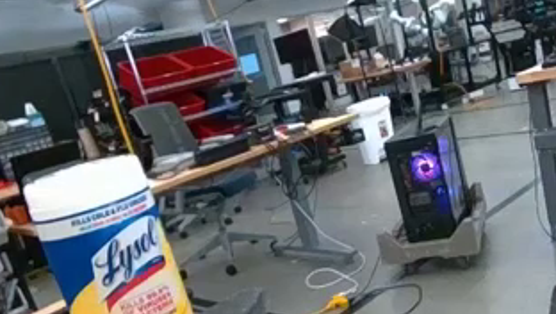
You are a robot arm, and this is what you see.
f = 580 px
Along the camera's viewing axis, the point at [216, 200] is 12.4 ft out.
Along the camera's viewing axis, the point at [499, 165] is 13.1 ft out.
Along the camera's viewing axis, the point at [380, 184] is 14.5 ft out.
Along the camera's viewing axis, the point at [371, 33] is 16.2 ft out.
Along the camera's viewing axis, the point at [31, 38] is 16.7 ft out.
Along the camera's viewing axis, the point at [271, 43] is 17.3 ft out.
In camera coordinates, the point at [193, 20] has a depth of 17.7 ft.
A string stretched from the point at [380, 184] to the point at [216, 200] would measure 4.4 ft.
